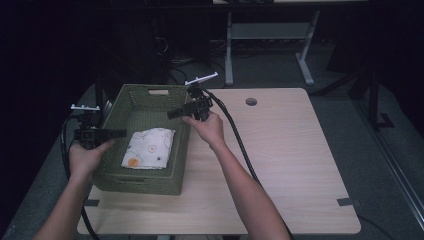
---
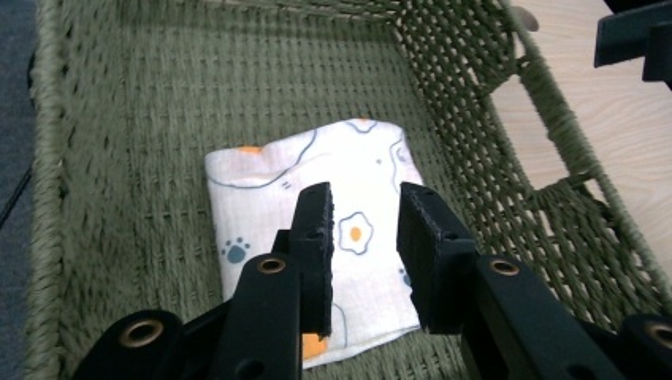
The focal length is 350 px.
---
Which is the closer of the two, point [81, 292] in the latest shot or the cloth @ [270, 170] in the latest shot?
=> Point [81, 292] in the latest shot
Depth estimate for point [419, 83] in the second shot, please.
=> 0.336 m
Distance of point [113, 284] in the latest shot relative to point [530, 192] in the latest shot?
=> 0.251 m
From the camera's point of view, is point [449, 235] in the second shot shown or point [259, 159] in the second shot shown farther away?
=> Point [259, 159] in the second shot shown
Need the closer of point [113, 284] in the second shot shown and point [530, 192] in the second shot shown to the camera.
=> Point [113, 284] in the second shot shown
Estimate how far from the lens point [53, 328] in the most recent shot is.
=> 0.091 m
